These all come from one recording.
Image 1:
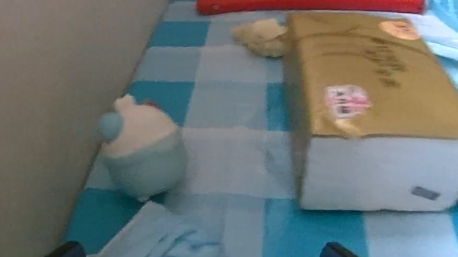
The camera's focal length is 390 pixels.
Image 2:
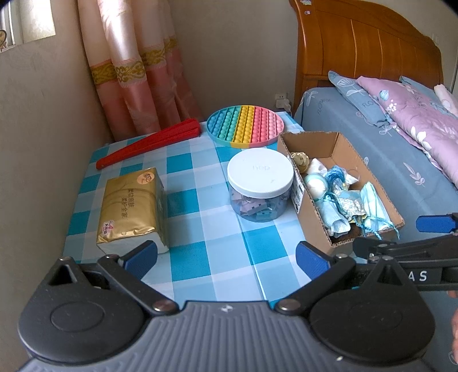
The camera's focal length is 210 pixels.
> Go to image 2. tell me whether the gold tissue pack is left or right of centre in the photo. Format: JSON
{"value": "left"}
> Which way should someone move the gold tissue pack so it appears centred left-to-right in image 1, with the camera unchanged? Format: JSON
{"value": "left"}
